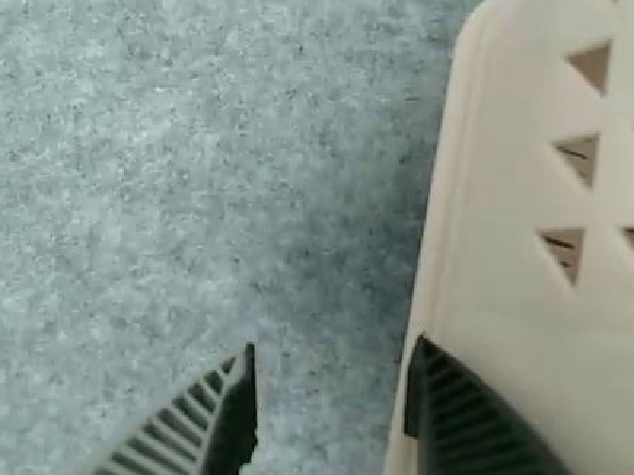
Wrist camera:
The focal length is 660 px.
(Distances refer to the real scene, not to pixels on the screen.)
dist the point at <12, 5> to the point at <59, 309>? Answer in a sentence.
It's about 0.079 metres.
Give the depth of the point at <70, 102> relative to the camera. Tell me briefly.
0.166 metres, roughly.
How much distance separates the camera from the point at <91, 382>? Tell me briefly.
Looks like 0.156 metres.
